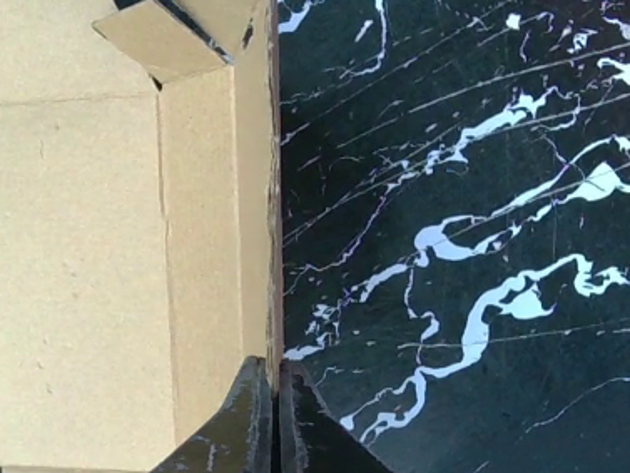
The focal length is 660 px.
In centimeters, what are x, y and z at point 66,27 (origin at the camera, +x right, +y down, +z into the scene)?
(-10.8, -9.0, 28.5)

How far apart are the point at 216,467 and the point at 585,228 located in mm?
254

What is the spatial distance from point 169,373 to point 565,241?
0.19 meters

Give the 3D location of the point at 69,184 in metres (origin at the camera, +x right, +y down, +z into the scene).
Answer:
(-0.108, -0.023, 0.285)

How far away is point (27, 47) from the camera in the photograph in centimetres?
28.6

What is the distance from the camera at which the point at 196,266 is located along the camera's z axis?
28.4 centimetres

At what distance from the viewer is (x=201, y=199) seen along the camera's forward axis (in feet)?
0.93

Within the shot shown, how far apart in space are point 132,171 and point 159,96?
3.4 centimetres

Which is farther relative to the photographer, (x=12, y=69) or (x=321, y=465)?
(x=12, y=69)

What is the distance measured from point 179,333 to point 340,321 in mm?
73

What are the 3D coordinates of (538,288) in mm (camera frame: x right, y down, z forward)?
(100, 24, 298)

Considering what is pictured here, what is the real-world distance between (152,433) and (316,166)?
0.14 m

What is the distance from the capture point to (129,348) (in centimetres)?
28.6

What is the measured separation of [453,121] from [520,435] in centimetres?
14.6

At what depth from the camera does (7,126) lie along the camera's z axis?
286mm

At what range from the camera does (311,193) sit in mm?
298

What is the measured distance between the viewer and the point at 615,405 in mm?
298

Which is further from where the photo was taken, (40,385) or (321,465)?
(40,385)

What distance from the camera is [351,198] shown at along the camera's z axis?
0.977 ft

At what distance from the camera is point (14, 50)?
28.7 cm

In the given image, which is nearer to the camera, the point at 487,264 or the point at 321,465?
the point at 321,465
